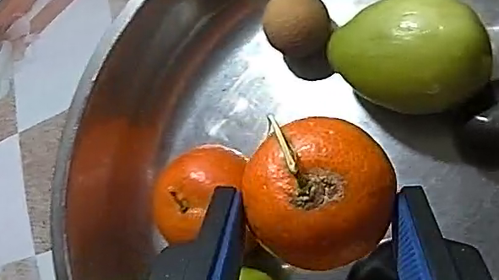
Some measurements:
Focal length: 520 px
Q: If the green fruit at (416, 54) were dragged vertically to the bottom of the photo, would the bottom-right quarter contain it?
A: Yes
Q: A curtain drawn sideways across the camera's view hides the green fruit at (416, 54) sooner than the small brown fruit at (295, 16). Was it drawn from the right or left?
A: Right
